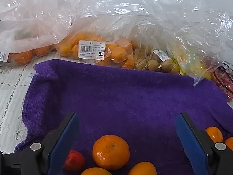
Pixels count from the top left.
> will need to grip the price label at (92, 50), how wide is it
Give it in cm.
3.7 centimeters, roughly.
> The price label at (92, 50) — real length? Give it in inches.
Estimated 2.2 inches.
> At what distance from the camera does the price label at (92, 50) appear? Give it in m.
Around 0.314 meters.
